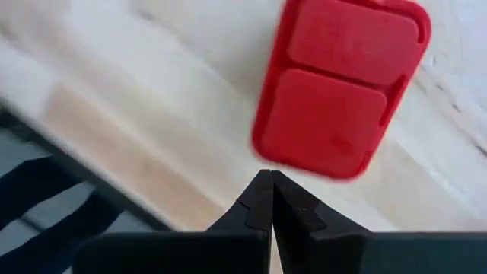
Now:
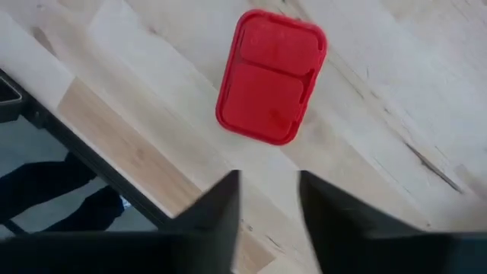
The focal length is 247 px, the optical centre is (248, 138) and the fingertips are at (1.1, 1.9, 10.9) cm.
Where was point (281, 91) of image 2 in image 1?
[351, 110]
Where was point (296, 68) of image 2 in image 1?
[378, 74]
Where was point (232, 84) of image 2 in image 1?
[276, 100]
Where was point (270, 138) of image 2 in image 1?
[332, 173]
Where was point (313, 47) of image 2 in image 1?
[408, 40]
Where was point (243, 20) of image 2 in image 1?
[295, 0]
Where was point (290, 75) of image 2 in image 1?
[367, 85]
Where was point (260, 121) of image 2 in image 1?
[318, 152]
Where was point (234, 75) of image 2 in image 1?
[280, 88]
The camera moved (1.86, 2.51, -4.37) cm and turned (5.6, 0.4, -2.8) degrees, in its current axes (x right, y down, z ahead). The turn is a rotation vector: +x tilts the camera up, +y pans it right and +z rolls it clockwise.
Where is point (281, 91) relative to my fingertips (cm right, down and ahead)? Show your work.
Match in image 1: (351, 110)
Lens distortion: small
Corrected for the turn = (351, 110) rotated by (-5.6, -0.4, 2.8) degrees = (349, 139)
Shift in x = 349 - 281 = 68 px
Pixels from centre = 349 - 248 = 101 px
Depth = (focal length * move right - pixels from centre * move ahead) / shift = (247 * 1.86 - 101 * (-4.37)) / 68 = (459.42 - (-441.37)) / 68 = 900.79 / 68 = 13.2 cm
Right of the camera = (x - centre x) * depth / focal length = (281 - 248) * 13.2 / 247 = 1.8 cm
Down from the camera = (y - centre y) * depth / focal length = (91 - 138) * 13.2 / 247 = -2.5 cm
From the fingertips = (right, down, depth) - fingertips = (1.8, -2.5, 13.2) - (1.1, 1.9, 10.9) = (0.7, -4.4, 2.3) cm
Between the fingers? no
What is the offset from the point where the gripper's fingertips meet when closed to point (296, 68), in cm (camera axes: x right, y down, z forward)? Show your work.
Match in image 1: (378, 74)
Lens distortion: small
Corrected for the turn = (378, 74) rotated by (-5.6, -0.4, 2.8) degrees = (376, 106)
Shift in x = 376 - 296 = 80 px
Pixels from centre = 376 - 248 = 128 px
Depth = (focal length * move right - pixels from centre * move ahead) / shift = (247 * 1.86 - 128 * (-4.37)) / 80 = (459.42 - (-559.36)) / 80 = 1018.78 / 80 = 12.7 cm
Right of the camera = (x - centre x) * depth / focal length = (296 - 248) * 12.7 / 247 = 2.5 cm
Down from the camera = (y - centre y) * depth / focal length = (68 - 138) * 12.7 / 247 = -3.6 cm
From the fingertips = (right, down, depth) - fingertips = (2.5, -3.6, 12.7) - (1.1, 1.9, 10.9) = (1.4, -5.5, 1.8) cm
Between the fingers? no
